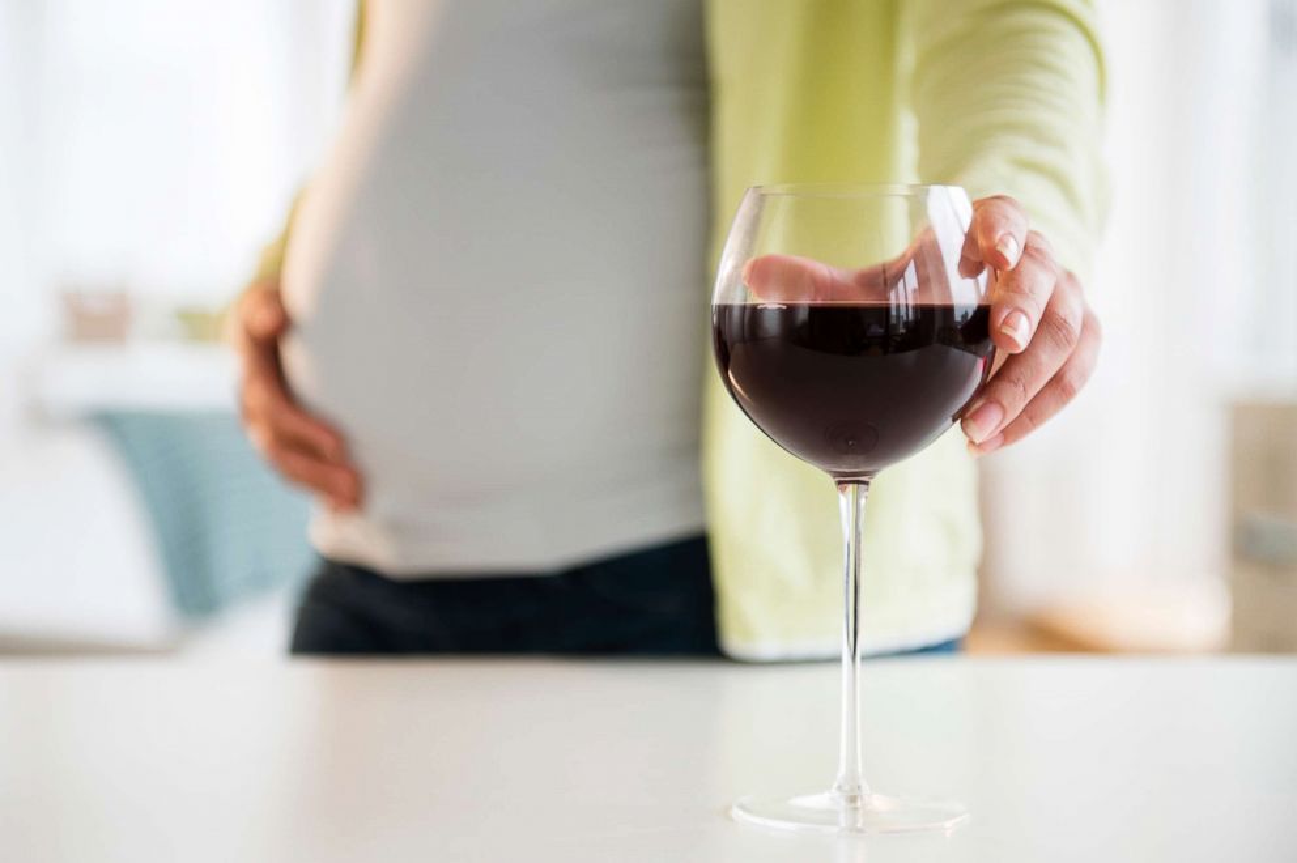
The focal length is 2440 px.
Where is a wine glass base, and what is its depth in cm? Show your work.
Location: (850, 815)
Opposite edges: (730, 812), (968, 815)
Span in pixels = sqrt((968 - 730)**2 + (815 - 812)**2) = 238 px
Real span ~ 8.3 cm
Depth = focal length * real span / span in pixels = 2440 * 8.3 / 238 = 85.1 cm
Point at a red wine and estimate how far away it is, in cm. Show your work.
Location: (851, 377)
Opposite edges: (721, 374), (985, 377)
Span in pixels = sqrt((985 - 721)**2 + (377 - 374)**2) = 264 px
Real span ~ 9.1 cm
Depth = focal length * real span / span in pixels = 2440 * 9.1 / 264 = 84.1 cm
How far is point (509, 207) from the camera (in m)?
1.258
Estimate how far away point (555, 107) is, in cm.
126.6
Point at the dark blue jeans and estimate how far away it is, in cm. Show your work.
Location: (522, 609)
Opposite edges: (297, 615), (956, 646)
Span in pixels = sqrt((956 - 297)**2 + (646 - 615)**2) = 660 px
Real span ~ 34.4 cm
Depth = focal length * real span / span in pixels = 2440 * 34.4 / 660 = 127.2 cm
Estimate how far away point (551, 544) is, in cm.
125.6
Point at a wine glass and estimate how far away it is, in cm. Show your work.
Location: (853, 389)
Opposite edges: (853, 190), (853, 828)
Span in pixels = 828 - 190 = 638 px
Real span ~ 21.8 cm
Depth = focal length * real span / span in pixels = 2440 * 21.8 / 638 = 83.4 cm
